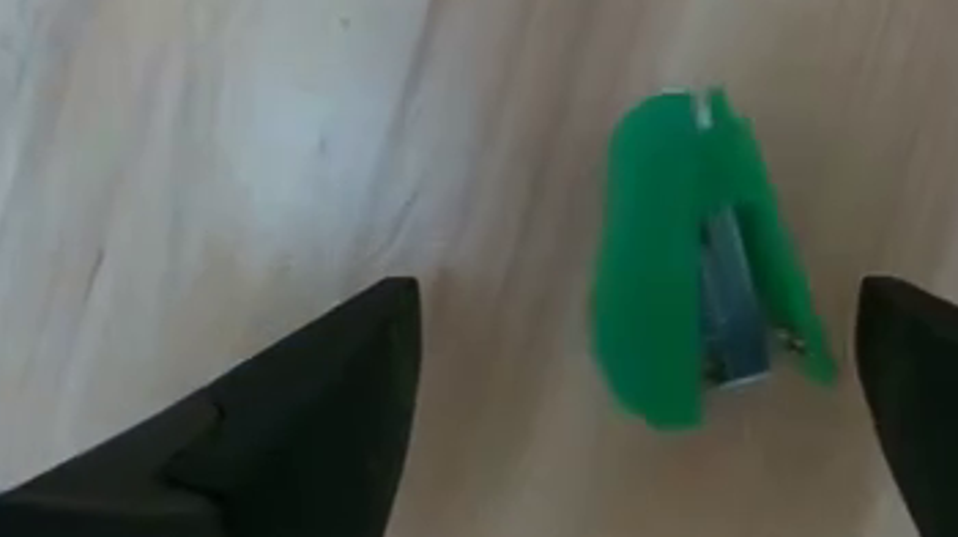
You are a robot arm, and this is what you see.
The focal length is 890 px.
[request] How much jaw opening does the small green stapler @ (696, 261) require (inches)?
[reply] 0.9
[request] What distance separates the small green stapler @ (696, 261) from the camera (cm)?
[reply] 10.3
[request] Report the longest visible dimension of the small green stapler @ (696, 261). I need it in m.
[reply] 0.034
